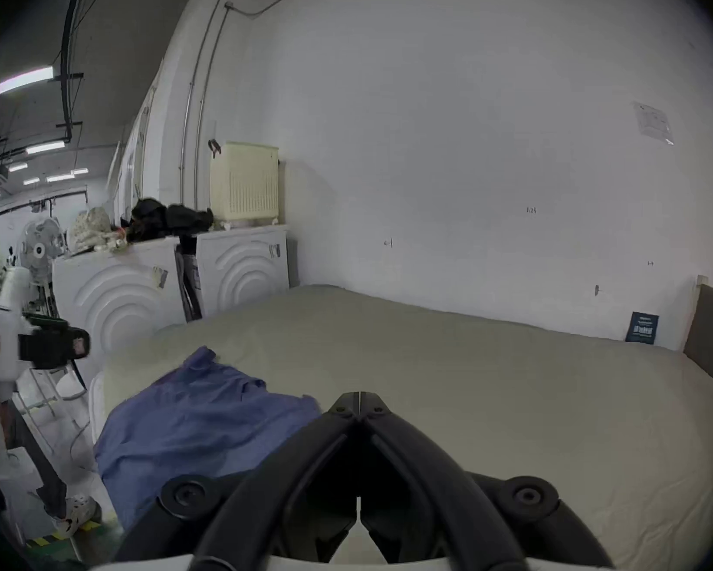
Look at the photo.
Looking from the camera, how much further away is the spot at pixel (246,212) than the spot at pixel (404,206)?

Roughly 165 millimeters.

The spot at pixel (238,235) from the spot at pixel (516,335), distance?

Roughly 1263 millimeters.

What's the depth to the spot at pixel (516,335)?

Roughly 746 millimeters.

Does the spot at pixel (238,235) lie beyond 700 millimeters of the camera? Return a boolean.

True

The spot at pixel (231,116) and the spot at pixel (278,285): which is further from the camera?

The spot at pixel (231,116).

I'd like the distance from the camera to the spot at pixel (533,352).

Roughly 626 millimeters.

